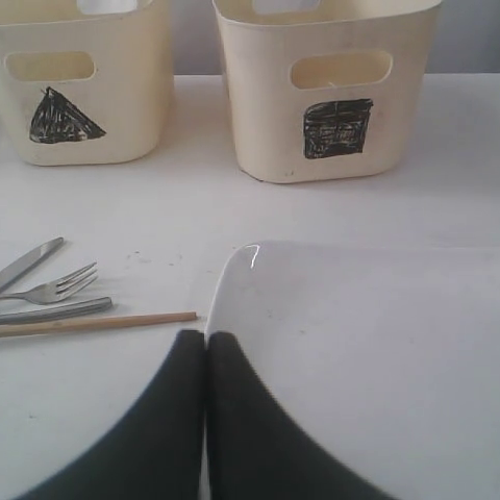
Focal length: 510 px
How far laterally do the gripper fingers have to travel to be aligned with the large white rounded-square plate near 374,353? Measure in centimetres.
right by 10.8 centimetres
